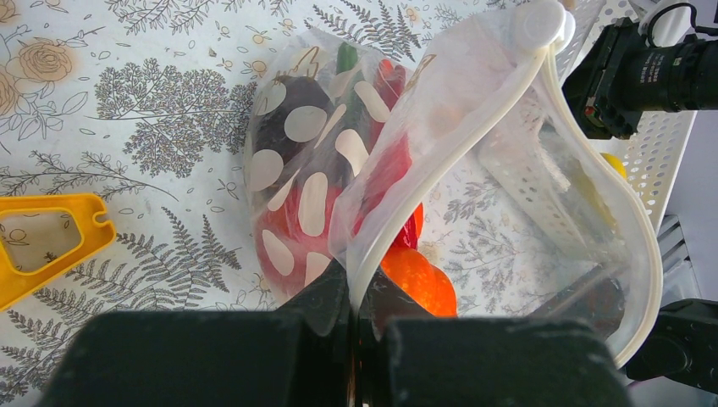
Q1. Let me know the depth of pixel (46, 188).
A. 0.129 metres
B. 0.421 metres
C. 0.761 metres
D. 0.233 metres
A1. D

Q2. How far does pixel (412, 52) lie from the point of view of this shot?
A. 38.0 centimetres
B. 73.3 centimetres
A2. A

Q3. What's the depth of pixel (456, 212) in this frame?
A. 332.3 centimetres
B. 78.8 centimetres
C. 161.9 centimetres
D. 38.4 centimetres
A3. D

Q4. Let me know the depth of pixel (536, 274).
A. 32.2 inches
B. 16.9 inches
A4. B

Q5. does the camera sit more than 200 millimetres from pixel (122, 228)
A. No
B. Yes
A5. B

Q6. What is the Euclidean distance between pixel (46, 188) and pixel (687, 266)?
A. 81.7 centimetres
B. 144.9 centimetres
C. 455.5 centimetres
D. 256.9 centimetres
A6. A

